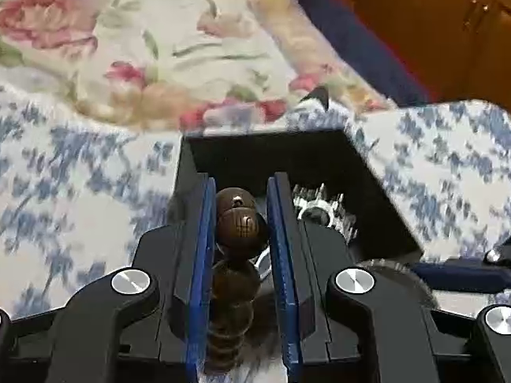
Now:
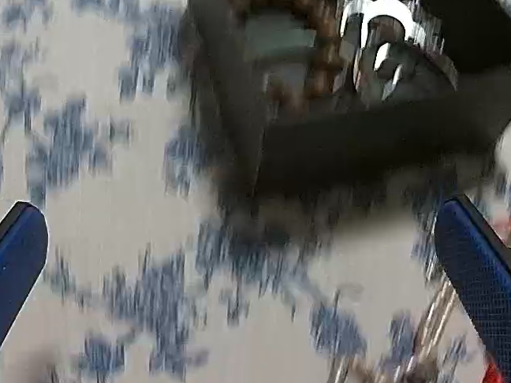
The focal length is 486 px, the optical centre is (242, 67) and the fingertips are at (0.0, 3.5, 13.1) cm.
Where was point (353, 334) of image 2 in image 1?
out of view
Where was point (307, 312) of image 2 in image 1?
out of view
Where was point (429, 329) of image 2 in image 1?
out of view
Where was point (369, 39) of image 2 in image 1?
[301, 226]
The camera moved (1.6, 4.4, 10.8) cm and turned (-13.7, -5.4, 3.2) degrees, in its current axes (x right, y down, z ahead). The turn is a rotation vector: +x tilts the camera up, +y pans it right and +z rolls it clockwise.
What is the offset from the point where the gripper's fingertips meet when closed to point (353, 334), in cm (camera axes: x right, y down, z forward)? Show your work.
Match in image 1: out of view, so can't triangulate
Estimated depth ≈ 15.1 cm
Right of the camera ≈ 4.0 cm
Down from the camera ≈ 9.5 cm
Offset = (right, down, depth) - fingertips = (4.0, 9.5, 15.1) - (0.0, 3.5, 13.1) = (4.0, 6.0, 2.0) cm
Between the fingers? no
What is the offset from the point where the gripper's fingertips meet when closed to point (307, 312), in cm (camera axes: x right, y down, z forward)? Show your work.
Match in image 1: out of view, so can't triangulate
Estimated depth ≈ 15.6 cm
Right of the camera ≈ 2.3 cm
Down from the camera ≈ 8.7 cm
Offset = (right, down, depth) - fingertips = (2.3, 8.7, 15.6) - (0.0, 3.5, 13.1) = (2.3, 5.2, 2.5) cm
Between the fingers? no
